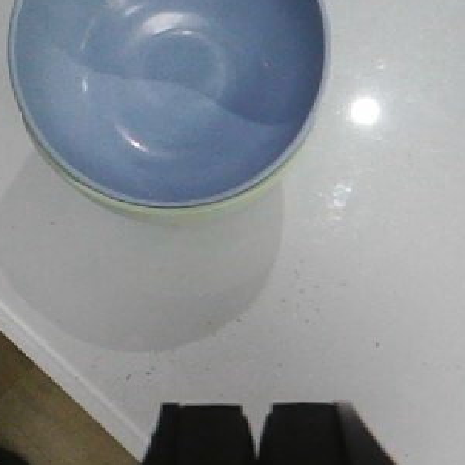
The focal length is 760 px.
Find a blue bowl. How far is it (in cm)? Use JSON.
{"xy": [167, 33], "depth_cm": 37.3}
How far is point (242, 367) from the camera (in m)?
0.350
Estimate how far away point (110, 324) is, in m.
0.355
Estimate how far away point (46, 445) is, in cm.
102.9
